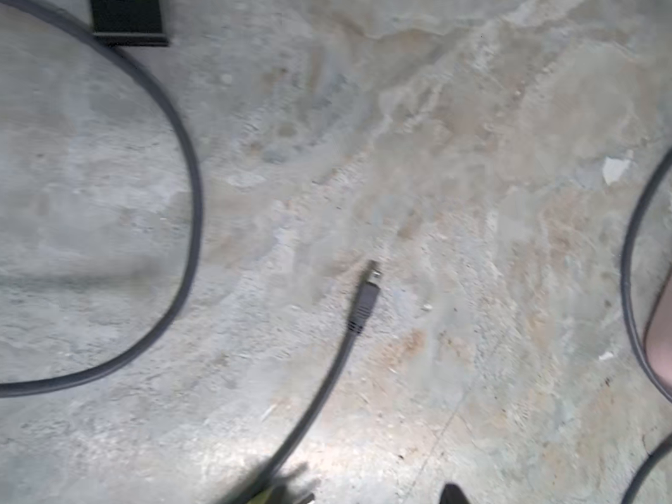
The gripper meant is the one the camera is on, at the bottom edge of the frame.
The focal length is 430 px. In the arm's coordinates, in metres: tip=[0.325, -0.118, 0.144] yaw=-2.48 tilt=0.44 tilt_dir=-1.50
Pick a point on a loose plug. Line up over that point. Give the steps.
Loose plug: pixel (367, 293)
Going straight down, the gripper lands at: (298, 333)
Offset right in the picture ≈ 0.036 m
Offset up in the picture ≈ 0.019 m
Picture right, in the arm's axes = (cos(yaw), sin(yaw)) = (cos(-2.48), sin(-2.48)) = (-0.789, -0.614)
Picture up, in the arm's axes = (-sin(yaw), cos(yaw)) = (0.614, -0.789)
Move = offset right × picture right + offset up × picture up = 0.036 × (-0.789, -0.614) + 0.019 × (0.614, -0.789) = (-0.017, -0.037) m
New position = tip + move = (0.325, -0.118) + (-0.017, -0.037) = (0.308, -0.155) m
Distance to move = √((-0.017)² + (-0.037)²) = 0.041 m
Lined up already (within 0.02 m)? 0.041 ≥ 0.02, so no
